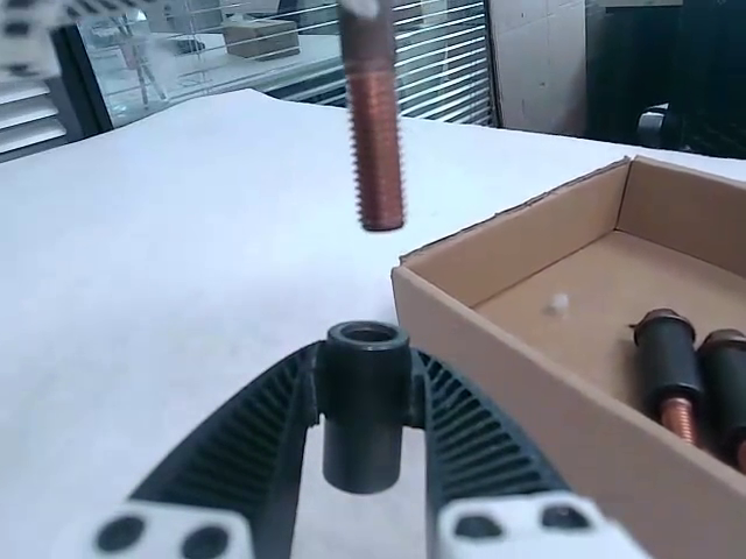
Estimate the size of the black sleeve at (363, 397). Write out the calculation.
Real span ≈ 3.9 cm
Endpoints: (363, 320), (363, 493)
Span in pixels = 493 − 320 = 173 px
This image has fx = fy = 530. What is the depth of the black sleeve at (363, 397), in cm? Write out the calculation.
Distance from the camera = focal length × real span / span in pixels = 530 × 3.9 / 173 = 11.9 cm
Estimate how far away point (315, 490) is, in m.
0.187
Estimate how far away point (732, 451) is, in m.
0.161
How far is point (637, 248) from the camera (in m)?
0.275
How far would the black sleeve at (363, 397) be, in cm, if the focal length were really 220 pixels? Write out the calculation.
Distance from the camera = focal length × real span / span in pixels = 220 × 3.9 / 173 = 5.0 cm
